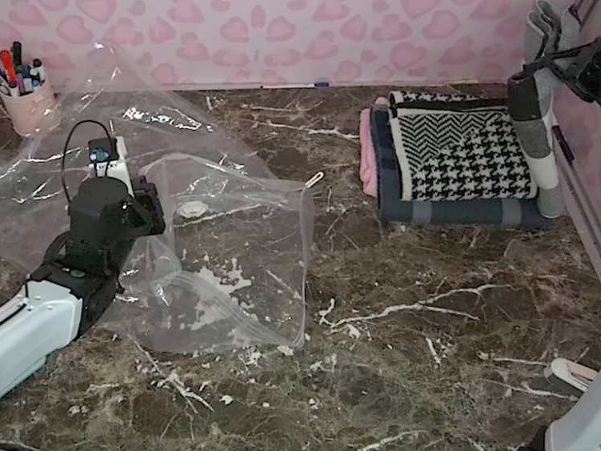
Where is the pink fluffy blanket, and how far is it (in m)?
(367, 165), 1.071 m
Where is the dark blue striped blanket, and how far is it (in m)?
(390, 185), 1.023 m
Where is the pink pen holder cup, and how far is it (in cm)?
(37, 114), 110.2 cm
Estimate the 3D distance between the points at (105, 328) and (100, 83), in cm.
45.9
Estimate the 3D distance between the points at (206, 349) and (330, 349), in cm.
18.6
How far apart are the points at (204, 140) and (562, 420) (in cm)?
69.1
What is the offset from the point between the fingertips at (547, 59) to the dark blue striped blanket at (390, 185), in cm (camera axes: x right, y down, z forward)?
-19.2, 19.6, 14.4
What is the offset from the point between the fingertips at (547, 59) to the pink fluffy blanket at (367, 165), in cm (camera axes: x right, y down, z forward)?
-21.9, 16.4, 19.2
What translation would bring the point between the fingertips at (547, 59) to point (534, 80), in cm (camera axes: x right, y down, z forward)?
-4.7, 3.6, -5.2
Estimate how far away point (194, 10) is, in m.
1.138
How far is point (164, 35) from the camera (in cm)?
117.8
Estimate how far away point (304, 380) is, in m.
0.864
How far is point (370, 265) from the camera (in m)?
0.978
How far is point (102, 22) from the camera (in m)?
1.149
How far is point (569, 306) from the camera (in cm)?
93.0
